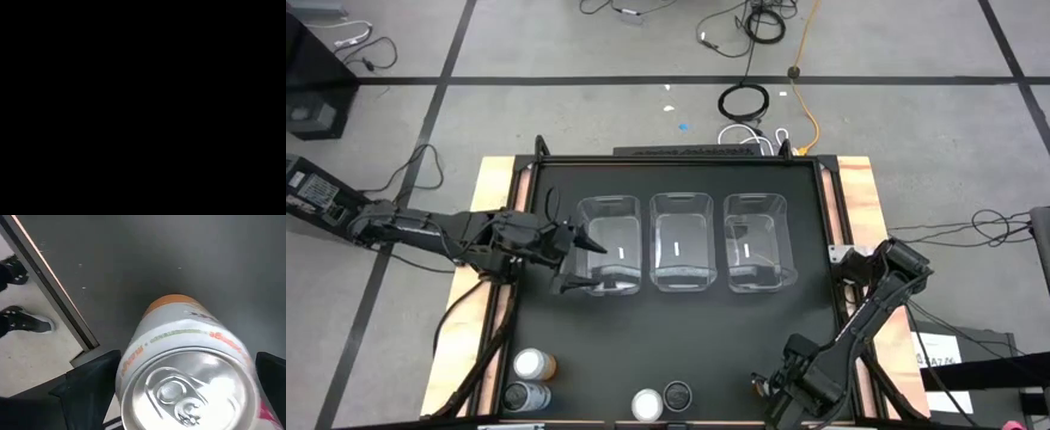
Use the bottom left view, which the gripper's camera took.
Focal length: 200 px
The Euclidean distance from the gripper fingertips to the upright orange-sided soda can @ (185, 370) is 1.9 cm.
